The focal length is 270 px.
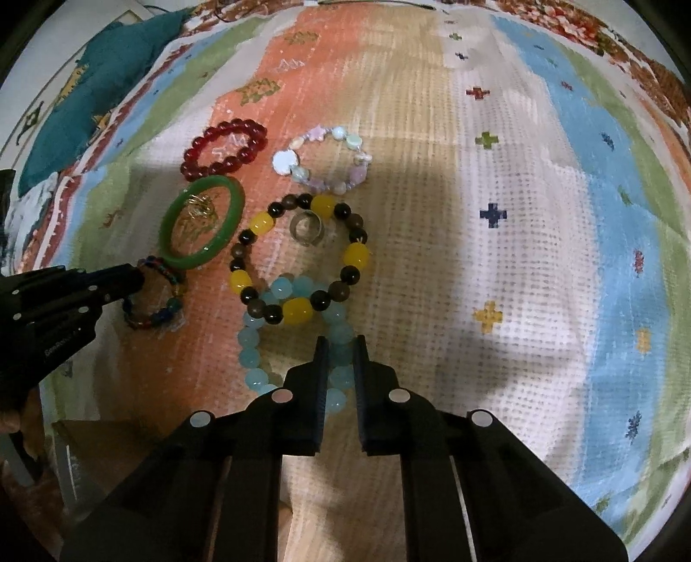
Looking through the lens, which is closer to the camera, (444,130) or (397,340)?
(397,340)

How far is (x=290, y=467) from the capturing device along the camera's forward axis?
0.361 ft

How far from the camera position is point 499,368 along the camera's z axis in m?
0.108

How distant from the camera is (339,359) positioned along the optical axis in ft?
0.399

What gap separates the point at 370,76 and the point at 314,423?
245 millimetres

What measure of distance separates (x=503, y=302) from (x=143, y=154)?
336 millimetres

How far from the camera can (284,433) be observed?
0.217ft

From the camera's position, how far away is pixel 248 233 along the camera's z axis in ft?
0.484

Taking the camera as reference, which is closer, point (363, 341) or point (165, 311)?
point (363, 341)

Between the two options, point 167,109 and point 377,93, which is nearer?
point 377,93

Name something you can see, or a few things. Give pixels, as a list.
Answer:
- pastel bracelet (321, 160)
- pale blue bracelet (293, 346)
- yellow-and-dark bracelet (302, 255)
- ring (306, 229)

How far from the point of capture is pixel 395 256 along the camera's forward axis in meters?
0.135

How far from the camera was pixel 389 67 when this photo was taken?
17.7 centimetres

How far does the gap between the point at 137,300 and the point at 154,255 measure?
0.121 feet

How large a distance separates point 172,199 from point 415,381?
0.219 m

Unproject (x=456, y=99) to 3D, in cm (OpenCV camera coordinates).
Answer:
(8.6, -14.2, 15.5)

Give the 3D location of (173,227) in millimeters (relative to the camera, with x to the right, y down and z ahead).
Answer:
(-130, -43, 169)

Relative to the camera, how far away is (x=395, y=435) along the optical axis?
0.067 m
